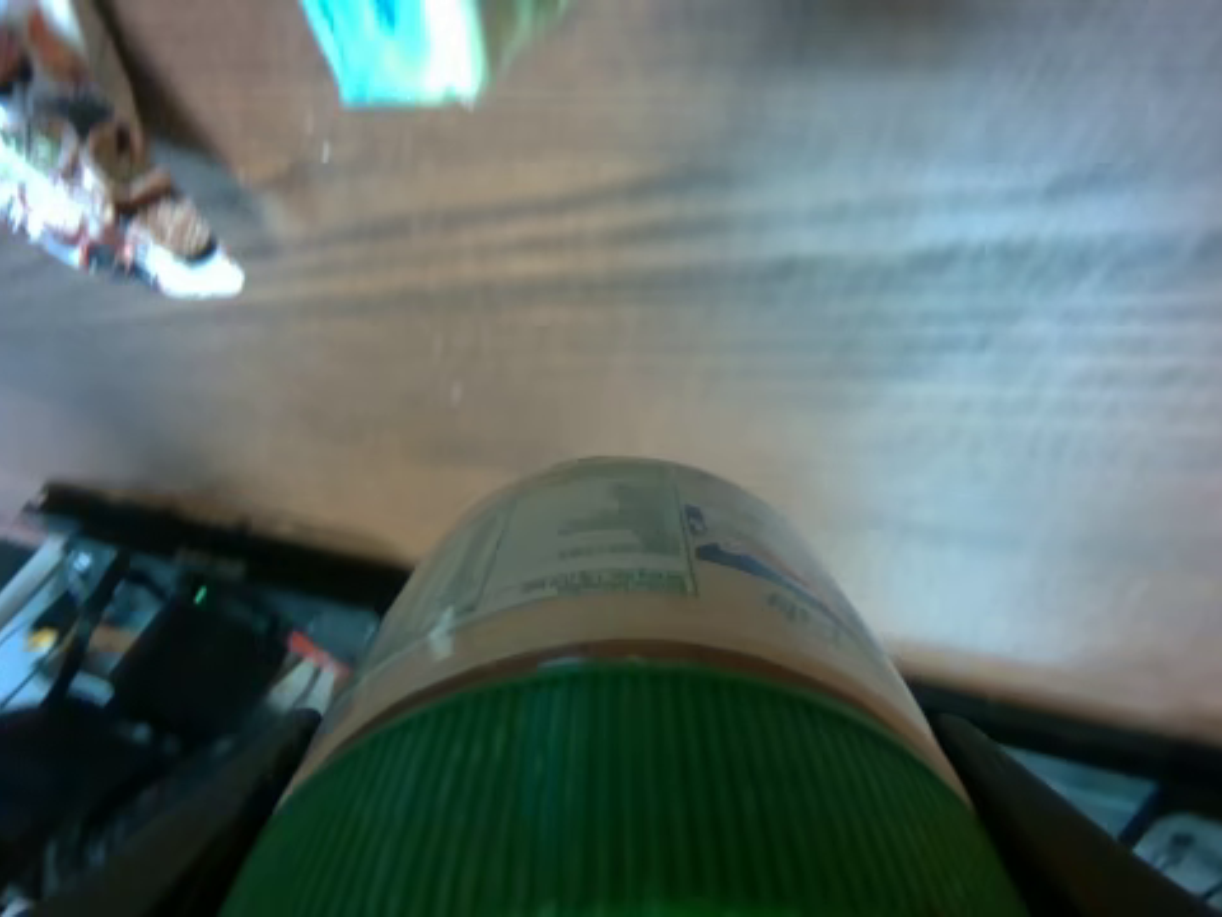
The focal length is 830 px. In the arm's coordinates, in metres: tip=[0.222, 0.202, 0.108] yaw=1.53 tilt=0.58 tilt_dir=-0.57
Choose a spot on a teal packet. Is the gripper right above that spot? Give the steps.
Teal packet: at (418, 52)
Going straight down, the gripper lands at: (841, 191)
Error right in the picture ≈ -0.056 m
Error up in the picture ≈ 0.042 m
Picture right, in the arm's axes = (cos(yaw), sin(yaw)) = (cos(1.53), sin(1.53)) = (0.041, 0.999)
Picture up, in the arm's axes = (-sin(yaw), cos(yaw)) = (-0.999, 0.041)
Move = error right × picture right + error up × picture up = -0.056 × (0.041, 0.999) + 0.042 × (-0.999, 0.041) = (-0.044, -0.054) m
New position = tip + move = (0.222, 0.202) + (-0.044, -0.054) = (0.178, 0.148) m
Distance to move = √((-0.044)² + (-0.054)²) = 0.070 m
Lined up (within 0.02 m)? 0.070 ≥ 0.02, so no
